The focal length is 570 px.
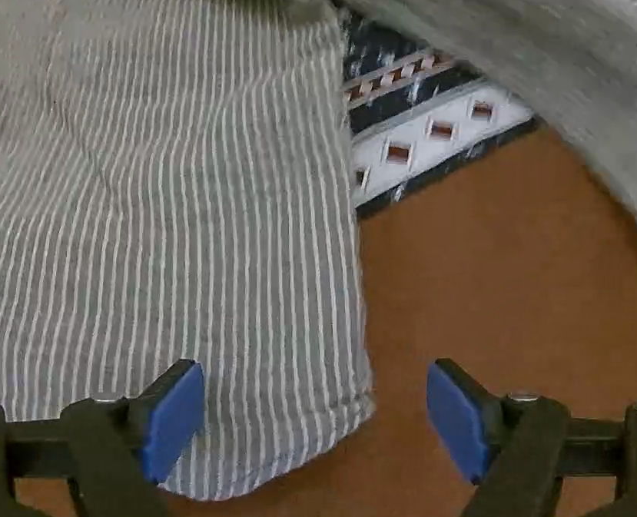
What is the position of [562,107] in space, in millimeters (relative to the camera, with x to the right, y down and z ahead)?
(101, -62, 217)

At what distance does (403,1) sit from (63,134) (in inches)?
6.10

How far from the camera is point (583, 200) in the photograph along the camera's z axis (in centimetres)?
21.0

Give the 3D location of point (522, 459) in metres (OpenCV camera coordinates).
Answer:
(0.029, 0.029, 0.075)

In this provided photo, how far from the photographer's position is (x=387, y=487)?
172mm

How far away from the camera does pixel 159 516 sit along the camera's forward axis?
62 millimetres

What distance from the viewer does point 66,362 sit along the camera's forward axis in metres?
0.170

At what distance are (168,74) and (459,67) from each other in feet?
0.402

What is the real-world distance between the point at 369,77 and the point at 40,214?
5.57 inches

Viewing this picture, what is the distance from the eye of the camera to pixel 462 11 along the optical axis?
0.222m

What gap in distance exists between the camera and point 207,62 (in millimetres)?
225

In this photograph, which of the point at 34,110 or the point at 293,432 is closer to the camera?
the point at 293,432

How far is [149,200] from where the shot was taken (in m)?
0.197

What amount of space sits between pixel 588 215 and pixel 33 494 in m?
0.227

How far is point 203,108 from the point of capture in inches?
8.45

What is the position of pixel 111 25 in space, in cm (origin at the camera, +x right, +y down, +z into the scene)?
(-9.6, -10.7, 23.8)

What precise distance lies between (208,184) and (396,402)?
0.325 ft

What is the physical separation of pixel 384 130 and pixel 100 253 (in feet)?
0.381

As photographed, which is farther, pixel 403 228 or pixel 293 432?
pixel 403 228

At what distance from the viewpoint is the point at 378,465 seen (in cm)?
17.5

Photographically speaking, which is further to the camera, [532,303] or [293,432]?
[532,303]
